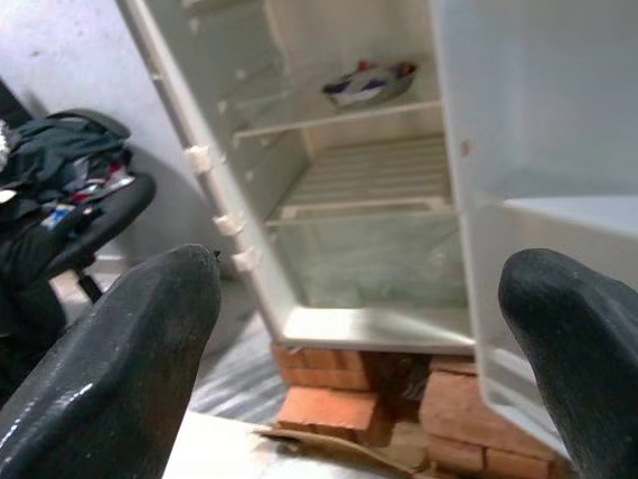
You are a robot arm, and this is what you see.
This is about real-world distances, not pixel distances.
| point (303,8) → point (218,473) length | 100 centimeters |
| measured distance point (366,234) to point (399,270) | 10 centimeters |
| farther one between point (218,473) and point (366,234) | point (218,473) |
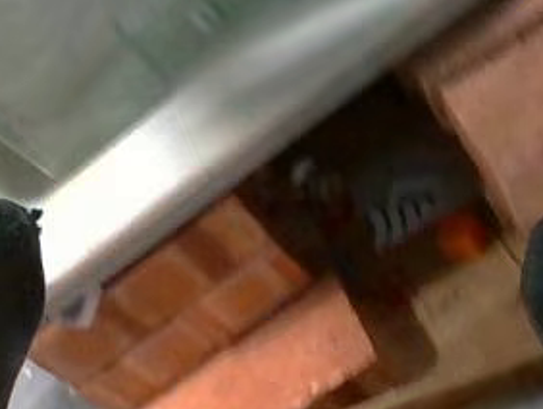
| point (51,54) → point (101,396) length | 29 centimeters |
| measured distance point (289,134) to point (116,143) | 14 centimeters |
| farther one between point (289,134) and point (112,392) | point (112,392) |
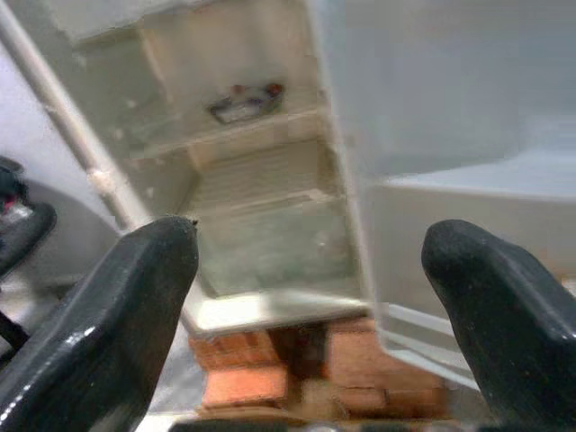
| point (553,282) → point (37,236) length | 124 centimeters |
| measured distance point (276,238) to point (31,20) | 56 centimeters |
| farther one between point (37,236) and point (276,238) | point (37,236) |
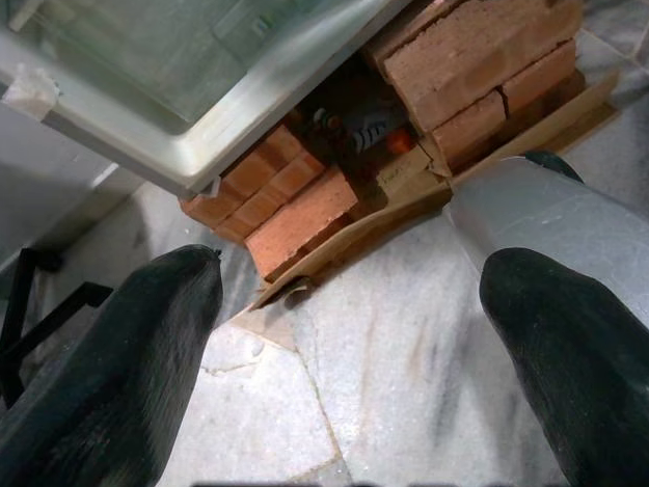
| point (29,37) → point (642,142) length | 75 centimeters |
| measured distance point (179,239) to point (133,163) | 43 centimeters |
